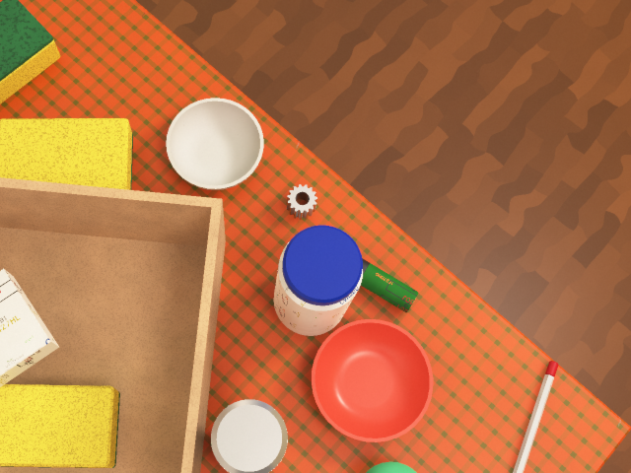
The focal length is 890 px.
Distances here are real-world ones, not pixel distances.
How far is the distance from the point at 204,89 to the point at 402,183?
2.778 feet

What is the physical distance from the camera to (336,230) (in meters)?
0.651

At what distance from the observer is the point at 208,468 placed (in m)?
0.729

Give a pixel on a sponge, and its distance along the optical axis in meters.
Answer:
(66, 151), 0.757 meters

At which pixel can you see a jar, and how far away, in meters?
[316,279], 0.640 meters

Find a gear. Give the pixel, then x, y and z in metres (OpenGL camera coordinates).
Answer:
[303,195], at (-0.011, 0.036, -0.789)

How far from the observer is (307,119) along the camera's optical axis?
1.646 metres

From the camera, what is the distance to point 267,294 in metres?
0.773

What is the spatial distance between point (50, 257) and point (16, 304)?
8.9 centimetres

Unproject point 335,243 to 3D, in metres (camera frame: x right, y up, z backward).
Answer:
(0.015, -0.005, -0.648)

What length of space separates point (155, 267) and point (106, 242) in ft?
0.158

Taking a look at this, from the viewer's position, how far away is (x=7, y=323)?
67.7 cm

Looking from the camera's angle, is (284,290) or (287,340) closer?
(284,290)

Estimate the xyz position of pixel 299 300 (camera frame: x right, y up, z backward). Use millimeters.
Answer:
(-12, -47, -652)

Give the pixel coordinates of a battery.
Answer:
(387, 287)

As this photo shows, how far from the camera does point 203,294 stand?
0.647m

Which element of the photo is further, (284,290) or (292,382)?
(292,382)

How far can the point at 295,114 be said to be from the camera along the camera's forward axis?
1647 mm

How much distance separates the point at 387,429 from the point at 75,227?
312 millimetres

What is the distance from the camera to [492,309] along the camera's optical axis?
0.785m

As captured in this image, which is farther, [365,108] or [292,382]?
[365,108]
